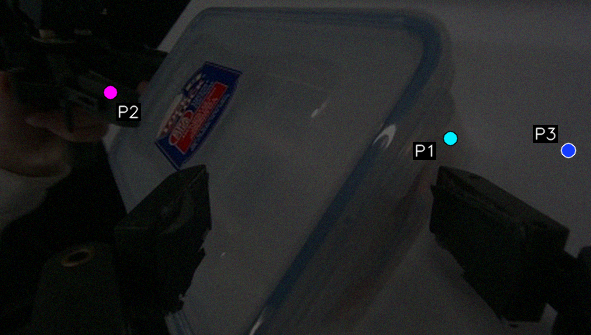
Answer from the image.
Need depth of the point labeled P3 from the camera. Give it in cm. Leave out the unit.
11.4
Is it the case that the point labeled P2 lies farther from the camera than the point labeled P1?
Yes
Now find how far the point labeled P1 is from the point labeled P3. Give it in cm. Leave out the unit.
4.2
